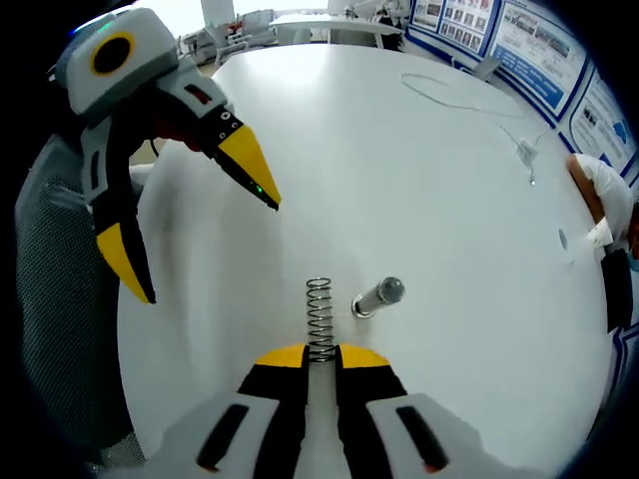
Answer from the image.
| the spring width | 0.015 m |
| camera depth of the spring | 0.133 m |
| estimated 3D distance, the metal pin seen at (389, 291) to the spring seen at (320, 309) | 0.064 m |
